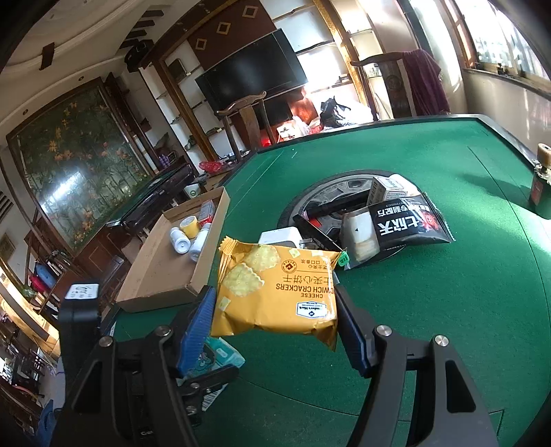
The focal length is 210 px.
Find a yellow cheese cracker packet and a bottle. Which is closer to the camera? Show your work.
Yellow cheese cracker packet: pixel (270, 287), depth: about 10.3 cm
Bottle: pixel (196, 249), depth: about 32.9 cm
Depths: 10.3 < 32.9
Closer: yellow cheese cracker packet
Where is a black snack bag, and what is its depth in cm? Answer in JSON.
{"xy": [406, 221], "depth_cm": 18.4}
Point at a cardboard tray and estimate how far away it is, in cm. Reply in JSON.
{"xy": [163, 278], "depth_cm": 35.8}
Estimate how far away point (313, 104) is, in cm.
195.1
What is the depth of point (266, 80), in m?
1.814
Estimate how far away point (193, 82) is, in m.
2.151
